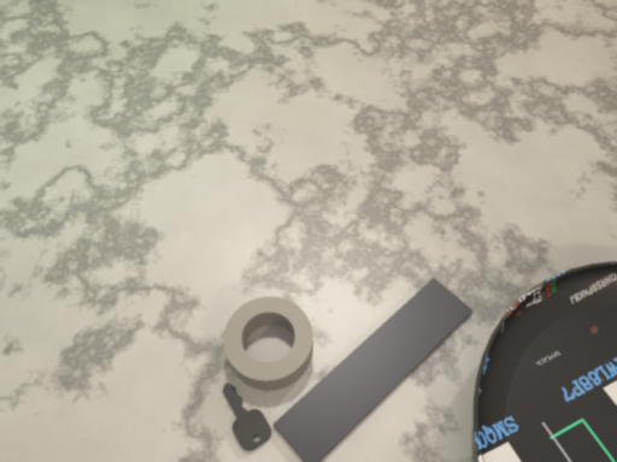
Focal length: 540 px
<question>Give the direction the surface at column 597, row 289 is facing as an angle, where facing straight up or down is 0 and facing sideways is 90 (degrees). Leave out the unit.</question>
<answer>31</answer>
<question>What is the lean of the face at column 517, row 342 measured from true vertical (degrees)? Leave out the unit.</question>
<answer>63</answer>
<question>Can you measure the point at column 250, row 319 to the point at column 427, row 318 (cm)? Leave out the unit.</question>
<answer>11.2</answer>
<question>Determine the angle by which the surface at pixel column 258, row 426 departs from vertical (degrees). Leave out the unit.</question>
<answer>90</answer>
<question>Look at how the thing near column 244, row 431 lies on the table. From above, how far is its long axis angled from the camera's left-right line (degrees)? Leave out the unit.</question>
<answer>57</answer>
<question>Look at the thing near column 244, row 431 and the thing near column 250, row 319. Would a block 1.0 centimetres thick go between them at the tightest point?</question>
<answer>No</answer>
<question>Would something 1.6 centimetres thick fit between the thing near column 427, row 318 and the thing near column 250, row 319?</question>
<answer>No</answer>
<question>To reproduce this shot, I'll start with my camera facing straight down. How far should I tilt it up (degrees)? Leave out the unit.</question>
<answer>34</answer>
